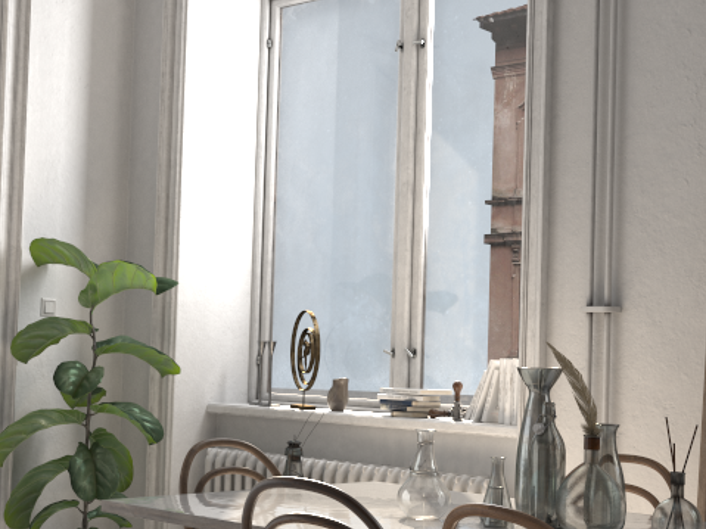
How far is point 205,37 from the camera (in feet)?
19.4

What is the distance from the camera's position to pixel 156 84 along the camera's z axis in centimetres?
592

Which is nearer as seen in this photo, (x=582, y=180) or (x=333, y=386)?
(x=582, y=180)

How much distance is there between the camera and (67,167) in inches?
226

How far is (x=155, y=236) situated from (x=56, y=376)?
950 mm

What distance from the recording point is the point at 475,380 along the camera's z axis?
5.28 m

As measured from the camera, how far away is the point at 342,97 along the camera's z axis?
5859 mm

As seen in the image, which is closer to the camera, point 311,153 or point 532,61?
point 532,61

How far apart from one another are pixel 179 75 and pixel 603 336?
243cm

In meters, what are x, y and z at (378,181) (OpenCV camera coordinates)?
(0.10, -0.36, 5.69)

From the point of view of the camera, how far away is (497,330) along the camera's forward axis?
17.2ft

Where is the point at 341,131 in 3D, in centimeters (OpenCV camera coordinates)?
(-6, -59, 585)

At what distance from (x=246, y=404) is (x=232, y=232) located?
0.79 metres

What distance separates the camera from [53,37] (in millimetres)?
5702

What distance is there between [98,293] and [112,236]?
637mm

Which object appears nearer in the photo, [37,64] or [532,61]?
[532,61]

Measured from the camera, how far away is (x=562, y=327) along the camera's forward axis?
4449 millimetres

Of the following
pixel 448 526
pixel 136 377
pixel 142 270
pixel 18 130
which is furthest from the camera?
pixel 136 377

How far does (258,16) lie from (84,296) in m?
1.67

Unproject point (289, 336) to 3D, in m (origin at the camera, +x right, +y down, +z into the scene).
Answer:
(-0.29, 0.33, 5.96)

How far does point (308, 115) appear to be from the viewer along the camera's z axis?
19.6 feet

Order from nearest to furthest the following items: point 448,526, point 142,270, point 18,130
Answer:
point 448,526, point 142,270, point 18,130

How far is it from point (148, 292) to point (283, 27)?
1401 mm
